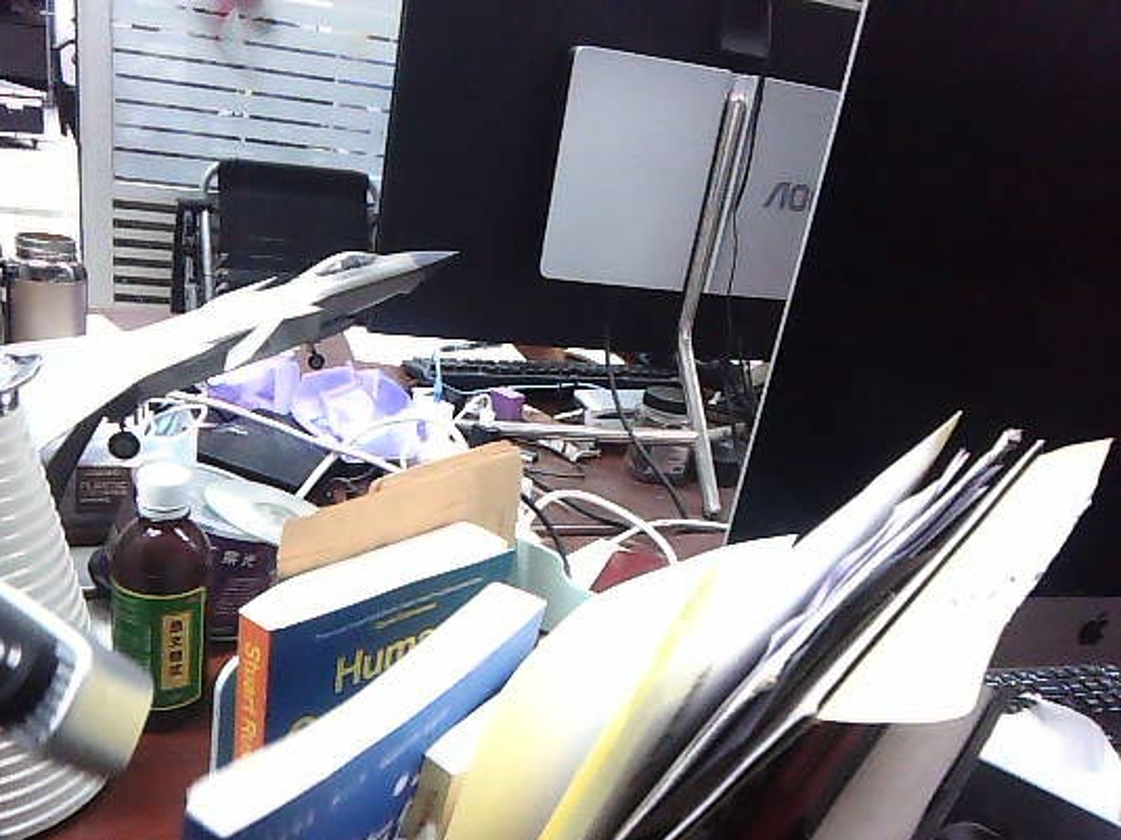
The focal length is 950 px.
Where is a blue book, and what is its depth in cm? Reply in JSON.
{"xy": [321, 633], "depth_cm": 37.5}
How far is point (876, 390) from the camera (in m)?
0.586
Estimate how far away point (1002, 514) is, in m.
0.289
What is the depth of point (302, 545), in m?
0.398
